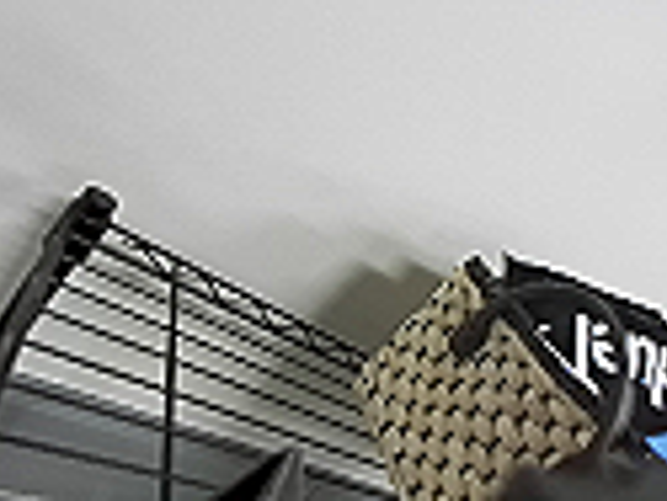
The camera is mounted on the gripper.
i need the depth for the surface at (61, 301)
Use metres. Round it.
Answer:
0.49
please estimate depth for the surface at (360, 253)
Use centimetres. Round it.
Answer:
56
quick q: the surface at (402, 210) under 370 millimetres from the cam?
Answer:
no
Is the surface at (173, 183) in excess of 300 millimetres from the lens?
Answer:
yes
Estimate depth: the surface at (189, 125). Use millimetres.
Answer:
452
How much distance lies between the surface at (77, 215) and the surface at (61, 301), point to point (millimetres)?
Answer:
144
